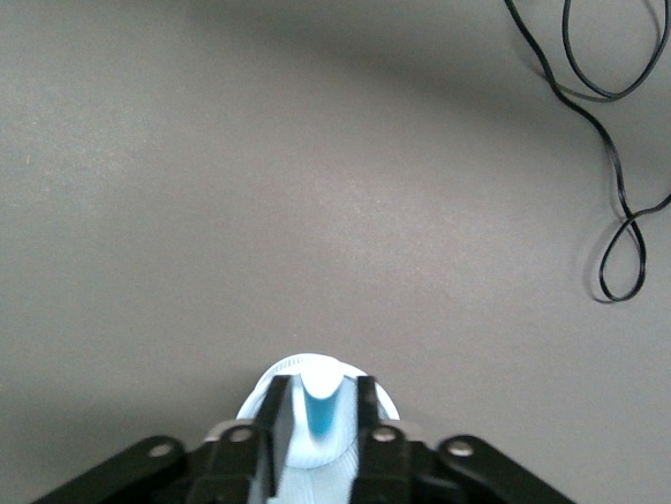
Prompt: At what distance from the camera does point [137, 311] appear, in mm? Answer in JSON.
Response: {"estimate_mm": 317}

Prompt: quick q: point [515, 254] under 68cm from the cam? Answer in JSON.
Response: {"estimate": true}

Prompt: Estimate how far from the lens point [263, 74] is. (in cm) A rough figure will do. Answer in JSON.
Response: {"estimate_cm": 35}

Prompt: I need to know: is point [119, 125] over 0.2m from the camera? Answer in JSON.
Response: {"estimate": true}

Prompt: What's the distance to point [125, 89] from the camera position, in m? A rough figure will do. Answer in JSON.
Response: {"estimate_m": 0.34}

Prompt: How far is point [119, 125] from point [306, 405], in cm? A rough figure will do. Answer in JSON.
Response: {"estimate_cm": 25}

